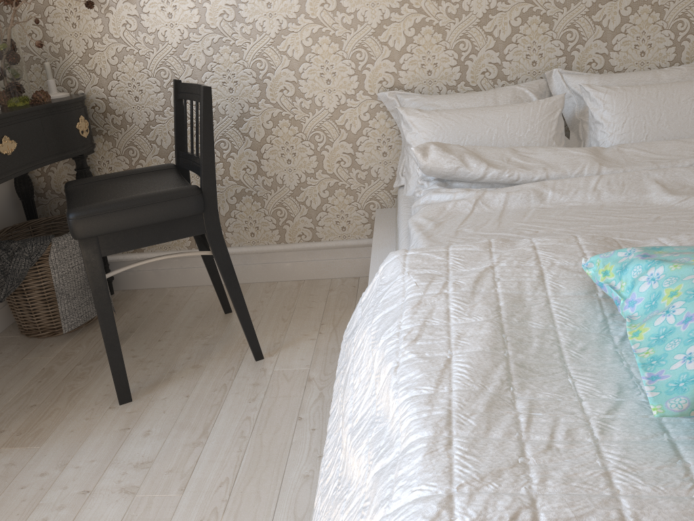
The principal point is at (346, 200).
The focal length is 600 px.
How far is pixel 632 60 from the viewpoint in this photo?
2109 mm

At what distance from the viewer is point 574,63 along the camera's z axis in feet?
6.98

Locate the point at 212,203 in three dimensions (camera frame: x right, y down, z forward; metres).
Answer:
(-0.38, 0.01, 1.69)

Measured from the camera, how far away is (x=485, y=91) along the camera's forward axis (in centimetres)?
206

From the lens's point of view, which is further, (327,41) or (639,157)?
(327,41)

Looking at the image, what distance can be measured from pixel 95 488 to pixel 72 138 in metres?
1.17

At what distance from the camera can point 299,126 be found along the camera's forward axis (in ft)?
7.45

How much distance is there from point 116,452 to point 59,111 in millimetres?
1132

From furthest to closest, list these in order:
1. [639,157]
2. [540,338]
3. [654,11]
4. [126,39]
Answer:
1. [126,39]
2. [654,11]
3. [639,157]
4. [540,338]

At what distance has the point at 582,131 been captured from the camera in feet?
6.56

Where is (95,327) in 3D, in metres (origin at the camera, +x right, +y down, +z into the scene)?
(-0.93, 0.47, 2.20)

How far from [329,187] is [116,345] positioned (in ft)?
3.24

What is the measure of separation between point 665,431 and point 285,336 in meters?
1.46

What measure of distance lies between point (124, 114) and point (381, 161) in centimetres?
101

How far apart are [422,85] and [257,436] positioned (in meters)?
1.32

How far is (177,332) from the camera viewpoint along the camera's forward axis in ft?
6.92

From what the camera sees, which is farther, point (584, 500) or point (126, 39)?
point (126, 39)

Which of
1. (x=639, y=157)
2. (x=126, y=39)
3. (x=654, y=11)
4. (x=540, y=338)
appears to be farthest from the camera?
(x=126, y=39)

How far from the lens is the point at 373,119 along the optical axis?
7.35 ft

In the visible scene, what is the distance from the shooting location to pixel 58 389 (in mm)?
1823

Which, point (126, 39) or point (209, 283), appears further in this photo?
point (209, 283)

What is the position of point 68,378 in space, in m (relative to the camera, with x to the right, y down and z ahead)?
(-0.88, 0.56, 1.88)

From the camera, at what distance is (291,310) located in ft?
7.18
